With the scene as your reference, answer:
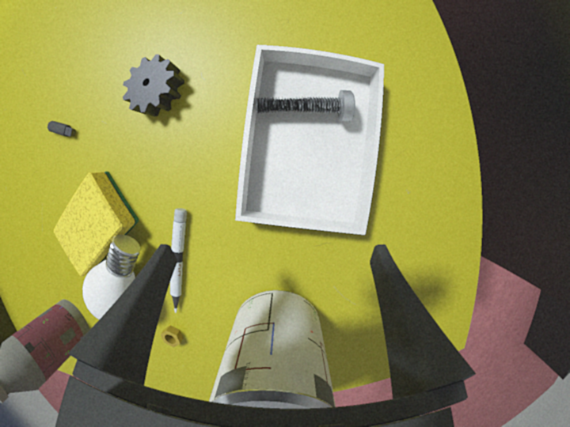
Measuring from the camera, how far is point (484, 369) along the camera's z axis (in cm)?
123.6

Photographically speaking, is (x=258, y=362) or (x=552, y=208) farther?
(x=552, y=208)

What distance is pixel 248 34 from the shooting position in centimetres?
15.5

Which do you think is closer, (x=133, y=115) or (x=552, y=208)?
(x=133, y=115)

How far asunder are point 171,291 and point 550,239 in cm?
53.1

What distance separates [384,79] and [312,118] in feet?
0.23

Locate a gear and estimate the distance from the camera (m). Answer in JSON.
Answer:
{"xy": [156, 87], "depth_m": 0.144}

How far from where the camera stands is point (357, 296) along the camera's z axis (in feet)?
0.64

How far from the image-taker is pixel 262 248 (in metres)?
0.19

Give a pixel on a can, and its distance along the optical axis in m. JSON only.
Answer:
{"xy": [275, 356], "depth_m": 0.115}

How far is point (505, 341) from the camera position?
46.54 inches

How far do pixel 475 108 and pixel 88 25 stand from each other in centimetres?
63.9

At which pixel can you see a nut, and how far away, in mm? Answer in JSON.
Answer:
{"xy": [169, 338], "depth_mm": 204}

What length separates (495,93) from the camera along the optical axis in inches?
10.95

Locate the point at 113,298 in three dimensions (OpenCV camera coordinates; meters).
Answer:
(-0.137, 0.068, 0.151)

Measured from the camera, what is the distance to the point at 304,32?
0.15m

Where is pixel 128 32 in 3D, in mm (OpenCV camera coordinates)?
(-151, -175, 151)

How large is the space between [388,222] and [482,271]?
55.99 inches

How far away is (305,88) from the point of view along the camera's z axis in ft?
0.53

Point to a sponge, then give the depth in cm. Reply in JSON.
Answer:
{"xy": [93, 221], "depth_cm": 15.7}

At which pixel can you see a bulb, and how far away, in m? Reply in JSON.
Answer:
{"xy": [111, 275], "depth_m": 0.152}

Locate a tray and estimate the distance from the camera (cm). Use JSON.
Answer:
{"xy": [310, 147], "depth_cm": 17.0}

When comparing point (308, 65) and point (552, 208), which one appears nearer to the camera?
point (308, 65)
